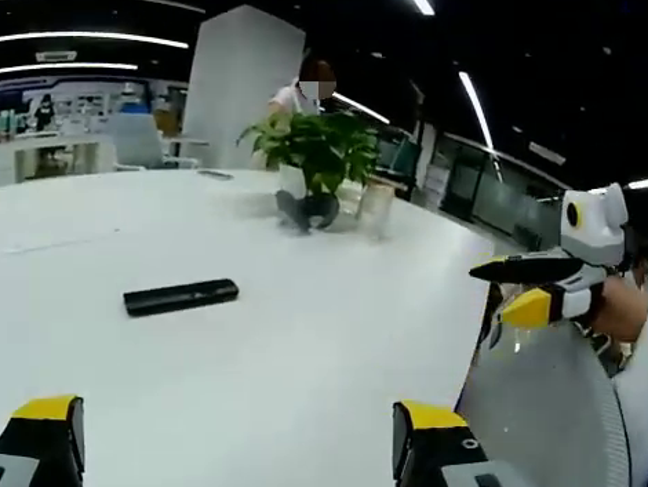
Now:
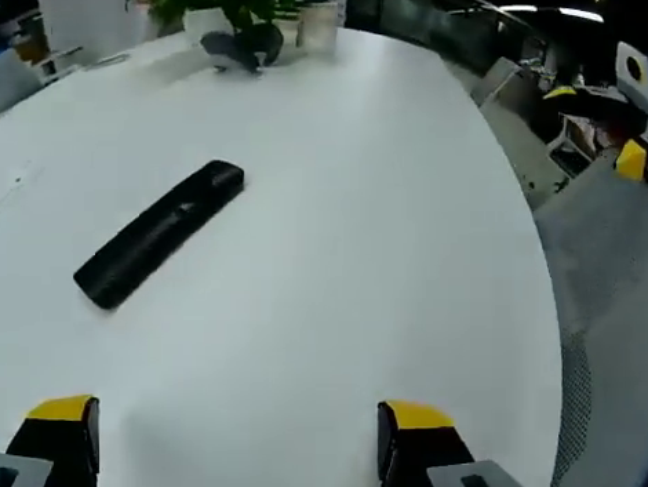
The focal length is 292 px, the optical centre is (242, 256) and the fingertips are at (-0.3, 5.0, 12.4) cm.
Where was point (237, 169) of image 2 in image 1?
[236, 289]
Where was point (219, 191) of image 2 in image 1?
[219, 296]
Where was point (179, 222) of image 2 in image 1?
[189, 299]
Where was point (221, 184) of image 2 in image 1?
[221, 293]
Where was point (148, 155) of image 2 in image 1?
[197, 258]
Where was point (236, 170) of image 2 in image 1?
[235, 289]
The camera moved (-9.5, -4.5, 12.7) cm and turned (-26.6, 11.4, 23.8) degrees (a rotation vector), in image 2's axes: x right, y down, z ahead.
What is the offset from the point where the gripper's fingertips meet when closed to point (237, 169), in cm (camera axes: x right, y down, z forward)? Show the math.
Match in image 1: (236, 289)
Lens distortion: small
Corrected for the turn = (236, 289) rotated by (26.6, -11.4, -23.8) degrees = (161, 164)
Disparity in x = 161 - 237 = -76 px
Pixels from centre = 161 - 242 = -81 px
Depth = (focal length × move right - pixels from centre × move ahead) / disparity = (292 × (-9.5) - (-81) × 12.7) / (-76) = (-2774 - (-1028.7)) / (-76) = -1745.3 / (-76) = 23.0 cm
Right of the camera ≈ -0.3 cm
Down from the camera ≈ -7.1 cm
From the fingertips = (right, down, depth) - fingertips = (-0.3, -7.1, 23.0) - (-0.3, 5.0, 12.4) = (0.0, -12.1, 10.6) cm
Between the fingers? no
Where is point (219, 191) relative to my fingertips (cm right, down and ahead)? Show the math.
Match in image 1: (219, 296)
Lens distortion: small
Corrected for the turn = (219, 296) rotated by (26.6, -11.4, -23.8) degrees = (148, 179)
Disparity in x = 148 - 219 = -71 px
Pixels from centre = 148 - 242 = -94 px
Depth = (focal length × move right - pixels from centre × move ahead) / disparity = (292 × (-9.5) - (-94) × 12.7) / (-71) = (-2774 - (-1193.8)) / (-71) = -1580.2 / (-71) = 22.3 cm
Right of the camera = (x - centre x) × depth / focal length = (219 - 242) × 22.3 / 292 = -1.8 cm
Down from the camera = (y - centre y) × depth / focal length = (191 - 256) × 22.3 / 292 = -5.0 cm
From the fingertips = (right, down, depth) - fingertips = (-1.8, -5.0, 22.3) - (-0.3, 5.0, 12.4) = (-1.5, -10.0, 9.9) cm
Between the fingers? no
